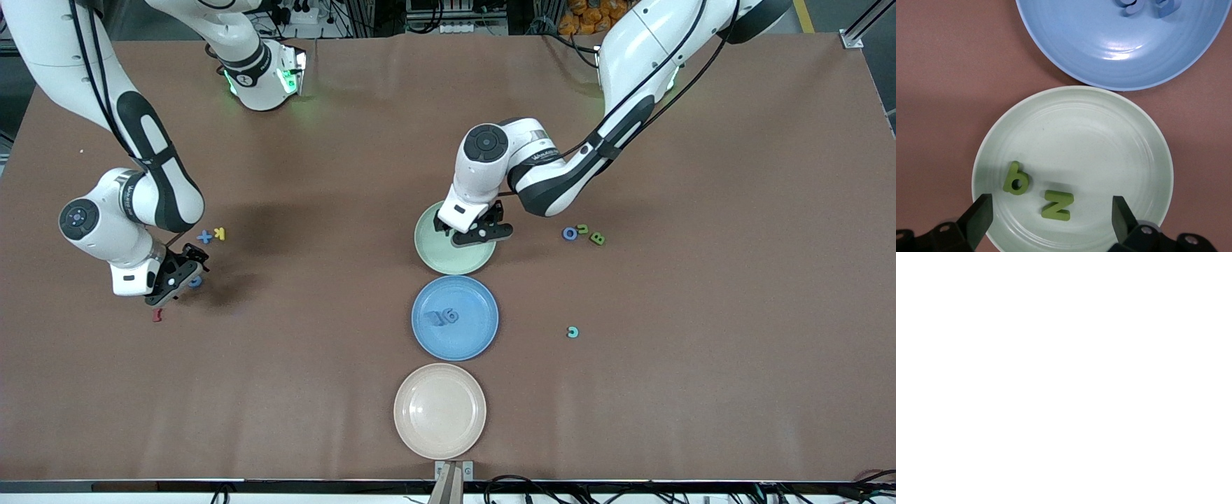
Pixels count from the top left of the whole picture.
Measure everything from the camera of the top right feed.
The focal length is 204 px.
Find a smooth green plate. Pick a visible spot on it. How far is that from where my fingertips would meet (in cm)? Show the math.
Where the fingertips would meet: pixel (1052, 205), depth ≈ 16.4 cm
Smooth green plate: pixel (1148, 157), depth ≈ 21.4 cm
Ahead = object depth − fingertip depth = 21.4 − 16.4 = 5.0 cm
Right of the fingertips ≈ 9.8 cm
Down from the fingertips ≈ -3.1 cm
Straight-line distance = √(ahead² + right² + down²) = √(5.0² + 9.8² + (-3.1)²) = 11.4 cm
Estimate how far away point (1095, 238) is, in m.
0.230
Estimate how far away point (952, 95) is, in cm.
20.2
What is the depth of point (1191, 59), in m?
0.188
